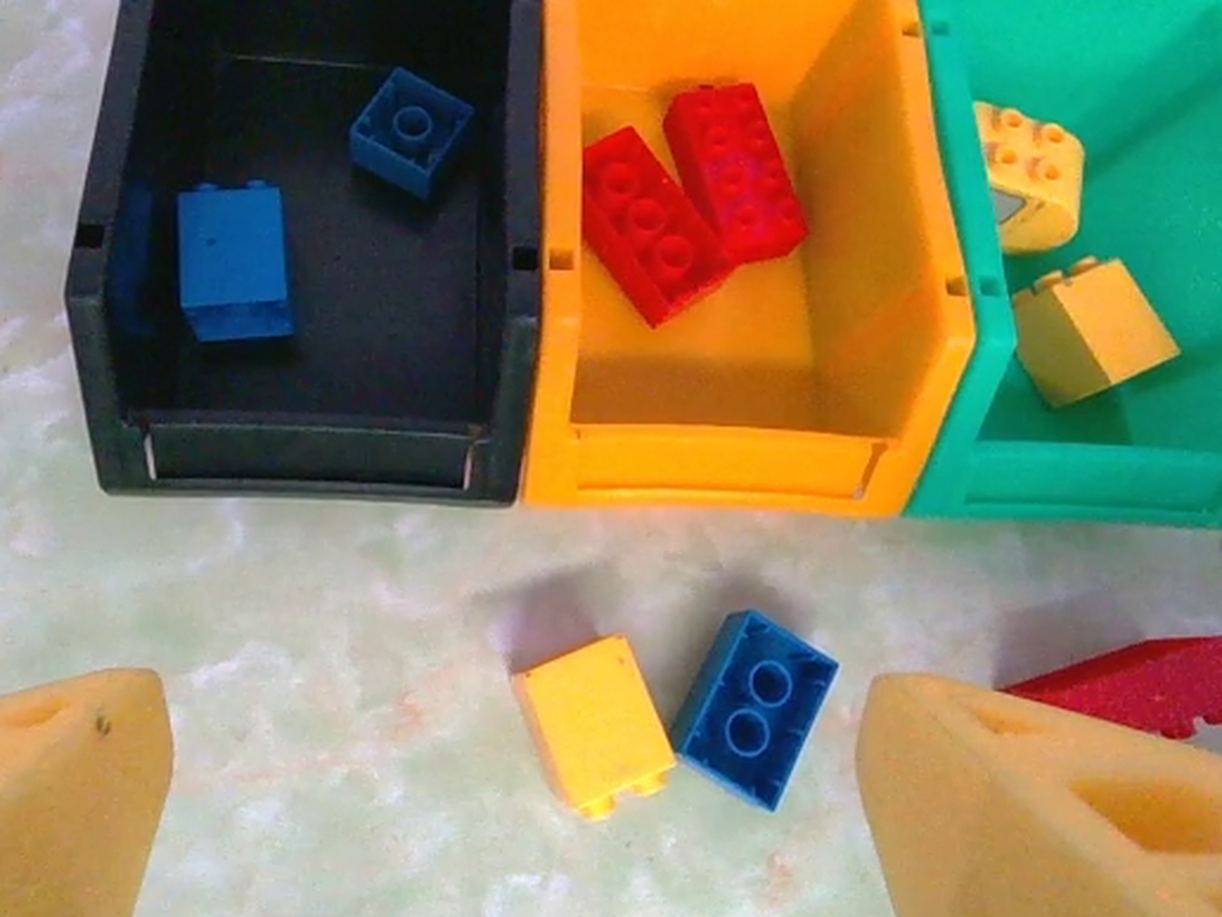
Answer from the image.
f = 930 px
Now determine: the blue brick at [742, 726] or the orange bin, which is farther from the camera?
A) the orange bin
B) the blue brick
-> A)
The yellow lego at [600, 735]: how wide?
A) 0.016 m
B) 0.034 m
-> B)
Would you mind estimating how wide the blue brick at [742, 726] is?
A) 0.035 m
B) 0.054 m
-> A)
Depth reading at the yellow lego at [600, 735]?
A) 0.470 m
B) 0.862 m
C) 0.257 m
D) 1.580 m
-> C)
For this image, determine the depth of the blue lego at [403, 138].
A) 0.167 m
B) 0.602 m
C) 0.317 m
-> C)
